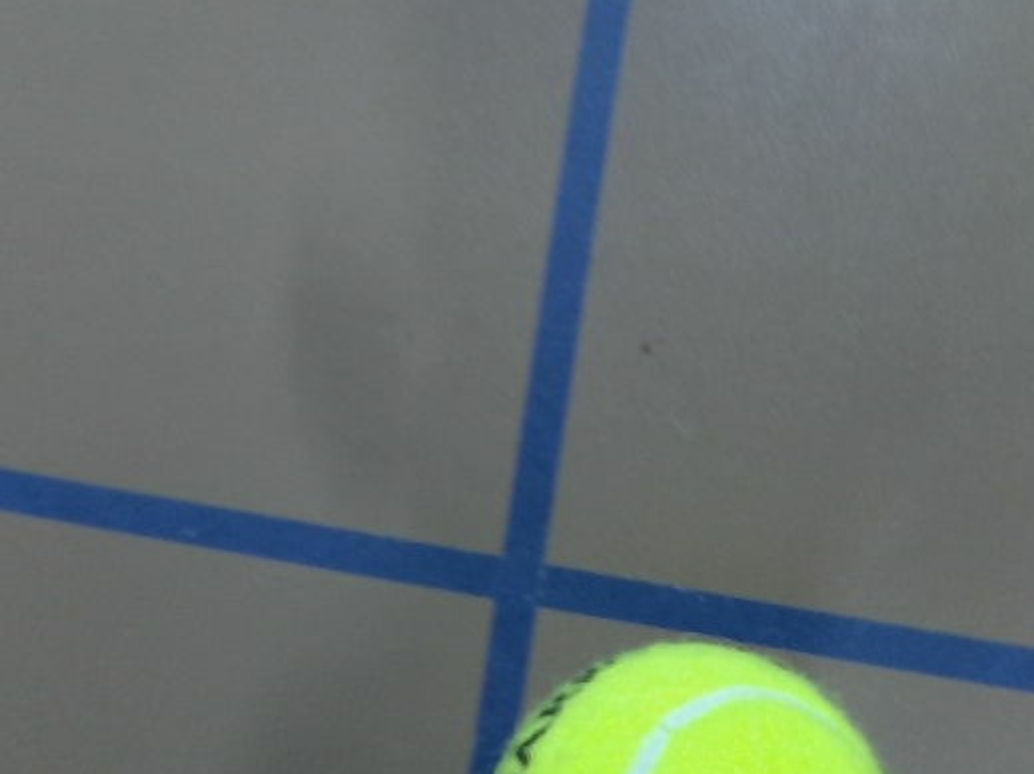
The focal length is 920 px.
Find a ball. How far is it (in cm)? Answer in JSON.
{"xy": [675, 727], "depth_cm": 13.4}
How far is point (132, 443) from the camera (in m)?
0.217
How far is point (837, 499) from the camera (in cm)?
21.0
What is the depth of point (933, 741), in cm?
20.8
